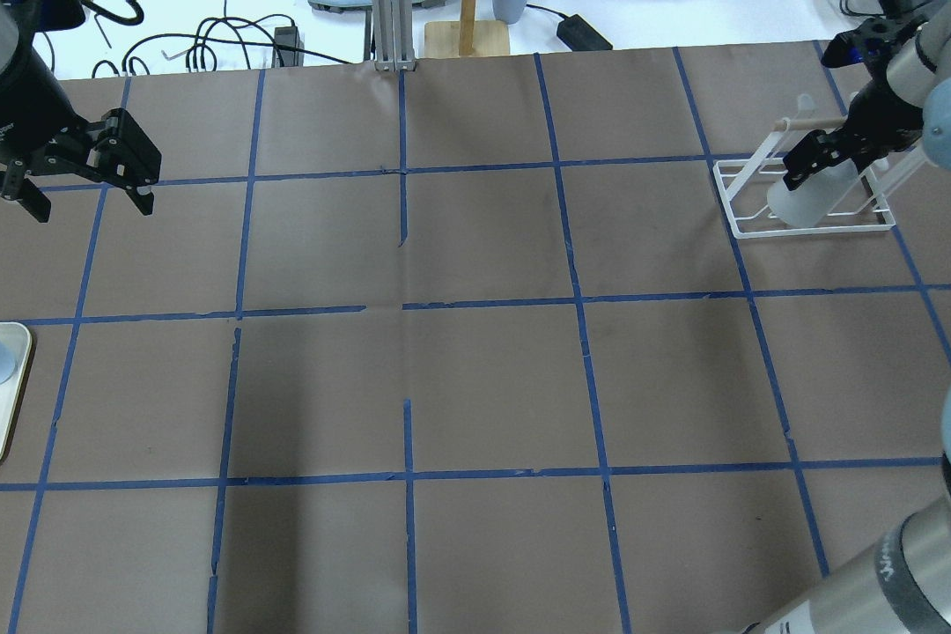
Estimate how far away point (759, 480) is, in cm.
76.1
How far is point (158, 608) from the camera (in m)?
0.738
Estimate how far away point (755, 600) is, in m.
0.711
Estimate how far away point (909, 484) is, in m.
0.748
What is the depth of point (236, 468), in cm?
80.2
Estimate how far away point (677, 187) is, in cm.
94.4
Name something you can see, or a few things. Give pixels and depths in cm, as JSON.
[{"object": "aluminium frame post", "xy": [393, 19], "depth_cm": 97.2}, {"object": "wooden mug tree stand", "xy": [467, 36], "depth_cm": 114.2}, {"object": "black power adapter", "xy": [575, 32], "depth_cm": 116.4}]
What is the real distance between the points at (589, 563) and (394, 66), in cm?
82.0
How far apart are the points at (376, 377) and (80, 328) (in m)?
0.444
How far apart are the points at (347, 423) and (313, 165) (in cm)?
42.9
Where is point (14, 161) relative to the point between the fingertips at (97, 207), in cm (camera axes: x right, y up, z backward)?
-1.6, 1.7, 9.1
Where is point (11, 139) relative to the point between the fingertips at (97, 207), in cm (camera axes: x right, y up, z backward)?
0.8, 2.1, 13.4
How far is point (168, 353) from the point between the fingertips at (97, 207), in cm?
37.2
